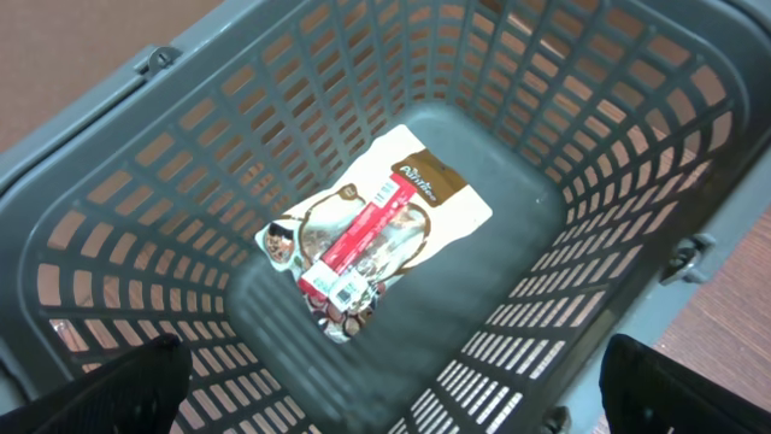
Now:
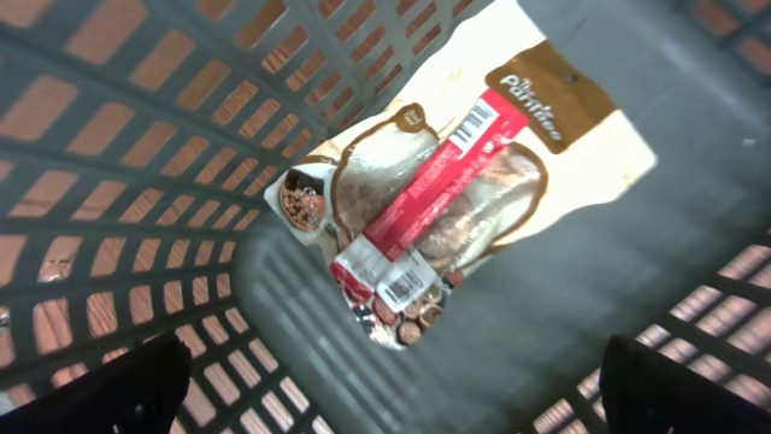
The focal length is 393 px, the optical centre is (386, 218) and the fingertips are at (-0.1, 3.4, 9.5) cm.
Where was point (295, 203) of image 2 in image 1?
[274, 244]
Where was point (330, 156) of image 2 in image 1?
[297, 215]
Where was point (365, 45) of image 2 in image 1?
[321, 148]
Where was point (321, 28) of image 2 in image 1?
[300, 136]
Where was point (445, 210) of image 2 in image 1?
[371, 243]
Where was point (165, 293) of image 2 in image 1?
[173, 303]
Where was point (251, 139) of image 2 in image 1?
[254, 197]
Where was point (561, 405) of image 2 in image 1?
[453, 364]
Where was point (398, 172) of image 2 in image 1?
[341, 223]
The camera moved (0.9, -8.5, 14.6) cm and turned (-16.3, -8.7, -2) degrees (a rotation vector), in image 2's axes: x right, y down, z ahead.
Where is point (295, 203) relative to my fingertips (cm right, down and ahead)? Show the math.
In image 1: (274, 244)
Lens distortion: small
With the camera's turn undone = (274, 244) rotated by (16.3, 8.7, 2) degrees = (336, 129)
Disparity in y = 129 − 203 = -74 px
Pixels from centre = 129 − 218 = -89 px
Depth = (focal length × move down − pixels from centre × move ahead) ÷ disparity = (393 × (-8.5) − (-89) × 14.6) ÷ (-74) = (-3340.5 − (-1299.4)) ÷ (-74) = -2041.1 ÷ (-74) = 27.6 cm
Right of the camera = (x − centre x) × depth ÷ focal length = (295 − 386) × 27.6 ÷ 393 = -6.4 cm
Down from the camera = (y − centre y) × depth ÷ focal length = (203 − 218) × 27.6 ÷ 393 = -1.1 cm
From the fingertips = (right, down, depth) − fingertips = (-6.4, -1.1, 27.6) − (-0.1, 3.4, 9.5) = (-6.3, -4.5, 18.1) cm
Would the fingertips close on that exact spot? no
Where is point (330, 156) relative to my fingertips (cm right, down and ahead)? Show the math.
In image 1: (297, 215)
Lens distortion: small
With the camera's turn undone = (297, 215) rotated by (16.3, 8.7, 2) degrees = (358, 99)
Disparity in y = 99 − 156 = -57 px
Pixels from centre = 99 − 218 = -119 px
Depth = (focal length × move down − pixels from centre × move ahead) ÷ disparity = (393 × (-8.5) − (-119) × 14.6) ÷ (-57) = (-3340.5 − (-1737.4)) ÷ (-57) = -1603.1 ÷ (-57) = 28.1 cm
Right of the camera = (x − centre x) × depth ÷ focal length = (330 − 386) × 28.1 ÷ 393 = -4.0 cm
Down from the camera = (y − centre y) × depth ÷ focal length = (156 − 218) × 28.1 ÷ 393 = -4.4 cm
From the fingertips = (right, down, depth) − fingertips = (-4.0, -4.4, 28.1) − (-0.1, 3.4, 9.5) = (-3.9, -7.8, 18.6) cm
Would the fingertips close on that exact spot? no
